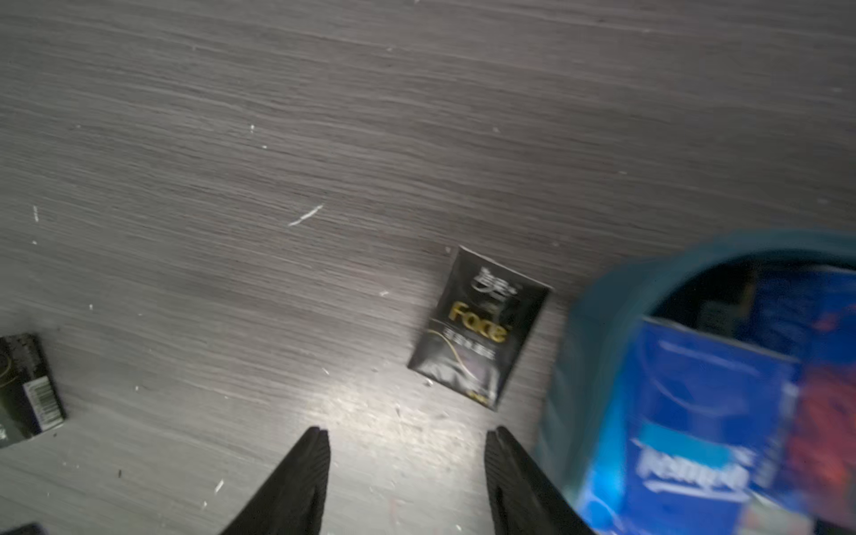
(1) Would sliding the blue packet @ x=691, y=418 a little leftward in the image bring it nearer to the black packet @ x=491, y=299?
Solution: yes
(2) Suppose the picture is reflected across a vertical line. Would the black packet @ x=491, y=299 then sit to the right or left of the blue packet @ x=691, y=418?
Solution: right
